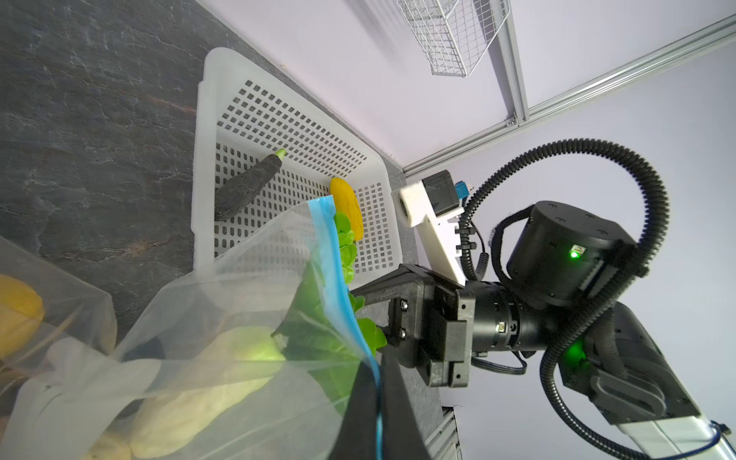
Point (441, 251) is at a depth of 8 in.
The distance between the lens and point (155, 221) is 11 in.
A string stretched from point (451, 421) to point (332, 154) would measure 29 in.
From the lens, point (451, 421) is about 28 in away.
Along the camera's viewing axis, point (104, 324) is 9 in out.
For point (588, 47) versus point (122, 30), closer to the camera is point (122, 30).
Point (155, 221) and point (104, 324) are 4 in apart.
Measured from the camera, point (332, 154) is 19 in away.
